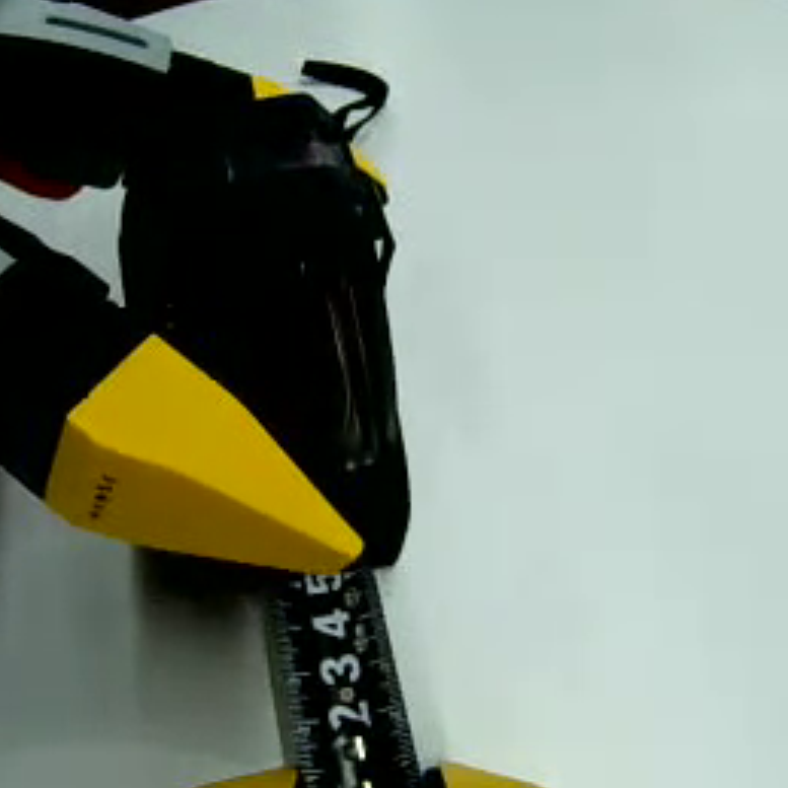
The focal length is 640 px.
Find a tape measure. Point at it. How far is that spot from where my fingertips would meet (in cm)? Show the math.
Where the fingertips would meet: pixel (387, 742), depth: about 12.5 cm
Tape measure: pixel (339, 695), depth: about 11.8 cm
Ahead = object depth - fingertip depth = 11.8 - 12.5 = -0.7 cm
Right of the fingertips: about -1.0 cm
Down from the fingertips: about -1.4 cm
Total distance = sqrt(ahead^2 + right^2 + down^2) = sqrt((-0.7)^2 + (-1.0)^2 + (-1.4)^2) = 1.9 cm
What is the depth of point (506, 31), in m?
0.295
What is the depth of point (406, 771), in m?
0.106
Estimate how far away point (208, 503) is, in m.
0.087
